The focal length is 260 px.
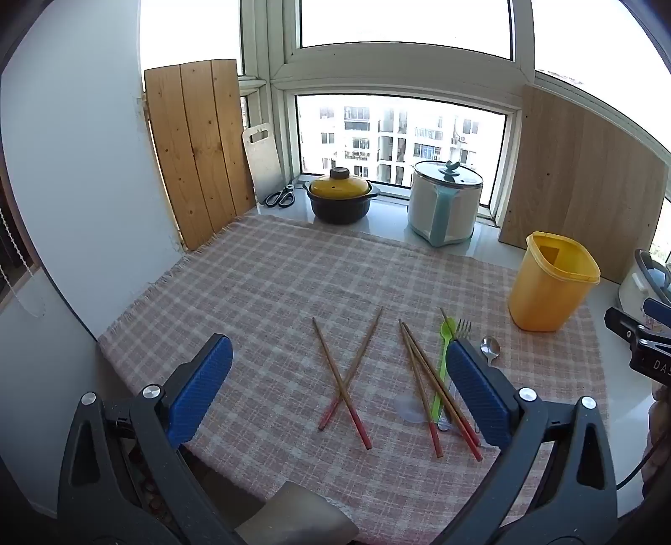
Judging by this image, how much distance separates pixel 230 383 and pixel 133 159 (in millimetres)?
450

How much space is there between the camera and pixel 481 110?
0.517 metres

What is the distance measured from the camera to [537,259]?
294mm

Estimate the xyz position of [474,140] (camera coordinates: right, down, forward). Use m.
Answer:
(0.384, -0.344, 0.583)

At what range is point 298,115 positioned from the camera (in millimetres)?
743

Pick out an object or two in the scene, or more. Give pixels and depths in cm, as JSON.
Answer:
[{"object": "crossed chopsticks", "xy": [346, 380], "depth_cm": 31.6}]

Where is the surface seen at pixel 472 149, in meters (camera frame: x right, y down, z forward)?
(0.382, -0.322, 0.602)

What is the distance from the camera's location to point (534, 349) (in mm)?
321

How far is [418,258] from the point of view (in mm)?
518

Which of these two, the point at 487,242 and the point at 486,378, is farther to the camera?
the point at 487,242

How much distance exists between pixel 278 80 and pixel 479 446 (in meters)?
0.946

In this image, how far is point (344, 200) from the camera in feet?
1.906

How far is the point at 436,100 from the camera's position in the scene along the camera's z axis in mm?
559

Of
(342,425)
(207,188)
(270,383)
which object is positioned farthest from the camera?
(207,188)

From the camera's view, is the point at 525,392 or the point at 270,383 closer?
the point at 525,392

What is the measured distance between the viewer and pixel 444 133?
611 millimetres

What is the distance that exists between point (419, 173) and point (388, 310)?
30.3cm

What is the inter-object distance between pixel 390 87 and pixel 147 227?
67.4 centimetres
